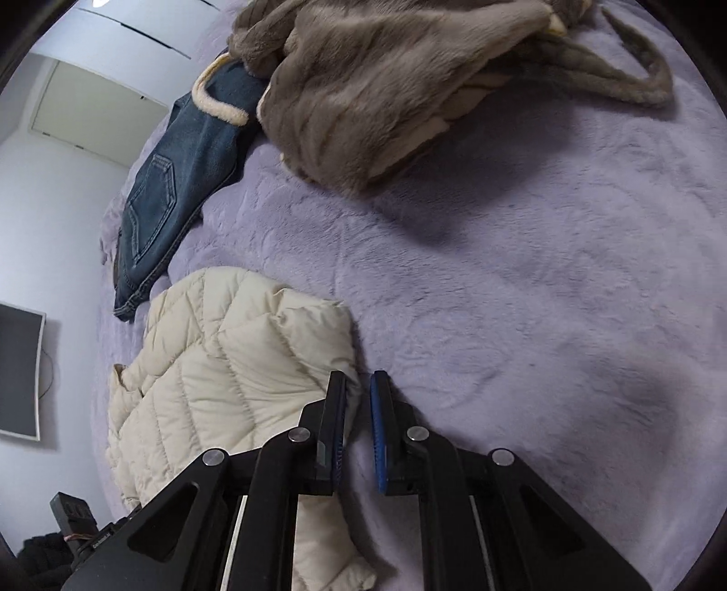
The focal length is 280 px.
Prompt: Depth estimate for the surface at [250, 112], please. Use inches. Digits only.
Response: 8.4

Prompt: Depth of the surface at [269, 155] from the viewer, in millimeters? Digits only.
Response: 210

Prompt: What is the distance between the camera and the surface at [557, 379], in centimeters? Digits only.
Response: 7.7

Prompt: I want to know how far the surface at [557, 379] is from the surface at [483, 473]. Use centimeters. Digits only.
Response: 4.3

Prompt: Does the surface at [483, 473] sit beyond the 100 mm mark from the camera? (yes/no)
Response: no

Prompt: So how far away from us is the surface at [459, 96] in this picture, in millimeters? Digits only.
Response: 112

